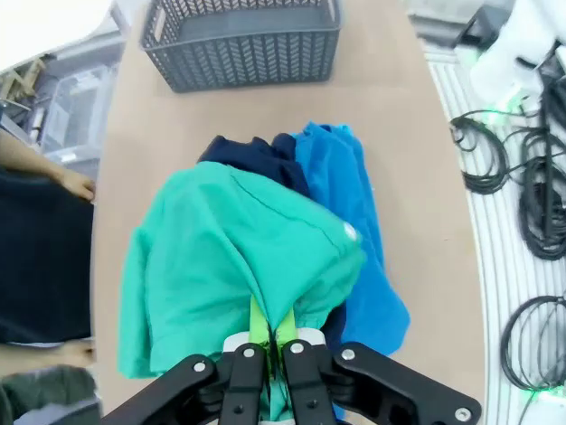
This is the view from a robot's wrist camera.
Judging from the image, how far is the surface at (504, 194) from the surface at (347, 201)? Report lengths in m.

0.47 meters

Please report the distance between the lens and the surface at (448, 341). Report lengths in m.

0.40 meters

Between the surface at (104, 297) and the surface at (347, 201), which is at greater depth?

the surface at (104, 297)

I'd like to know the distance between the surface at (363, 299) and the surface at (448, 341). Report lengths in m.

0.17 meters

